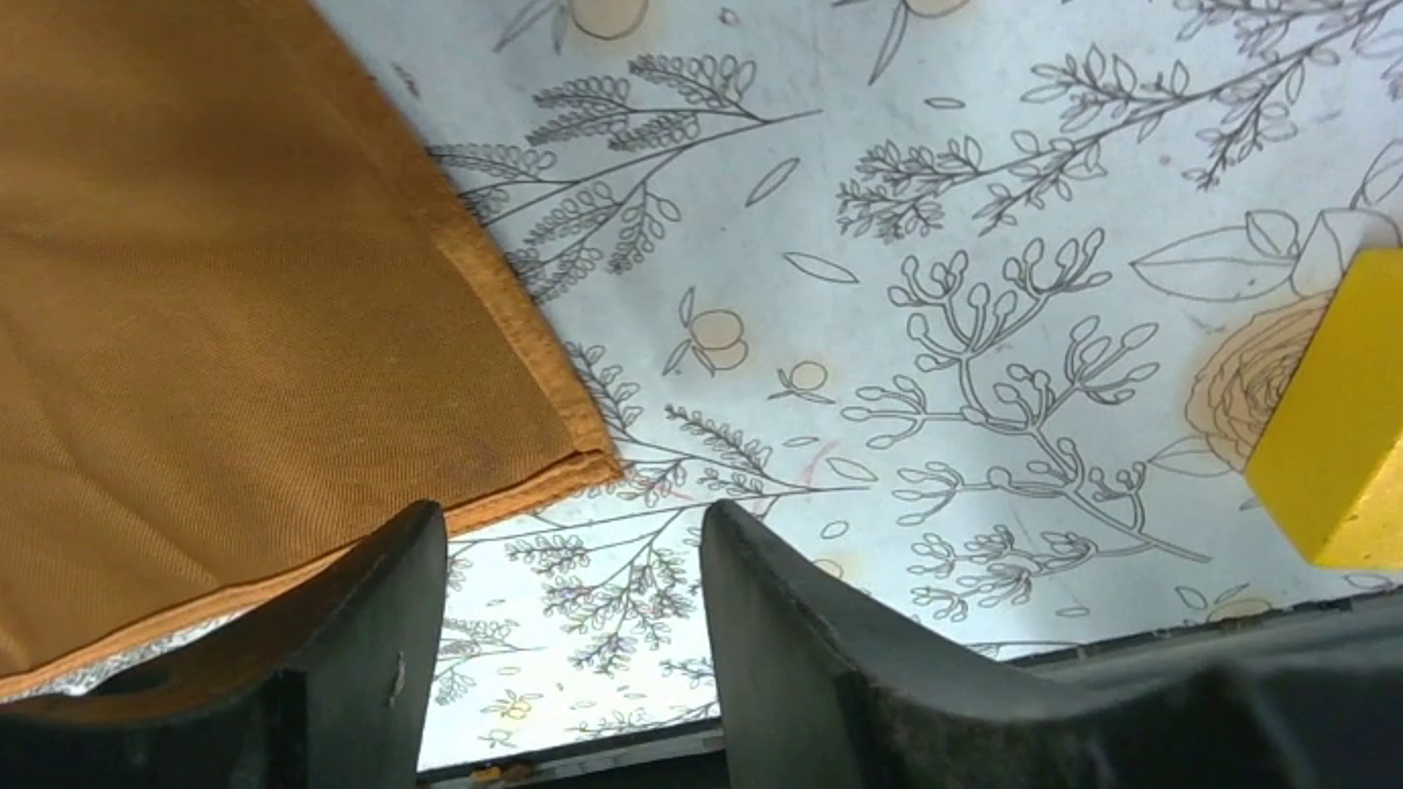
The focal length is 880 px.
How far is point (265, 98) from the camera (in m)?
0.143
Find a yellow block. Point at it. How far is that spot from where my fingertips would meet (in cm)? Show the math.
Where the fingertips would meet: at (572, 521), depth ≈ 14.9 cm
Yellow block: at (1338, 472), depth ≈ 14.7 cm
Ahead = object depth − fingertip depth = 14.7 − 14.9 = -0.2 cm
Right of the fingertips ≈ 13.0 cm
Down from the fingertips ≈ -0.8 cm
Straight-line distance = √(ahead² + right² + down²) = √((-0.2)² + 13.0² + (-0.8)²) = 13.0 cm
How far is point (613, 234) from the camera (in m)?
0.153
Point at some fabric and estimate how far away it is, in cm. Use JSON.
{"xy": [129, 330], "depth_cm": 17.4}
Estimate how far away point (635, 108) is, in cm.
13.9
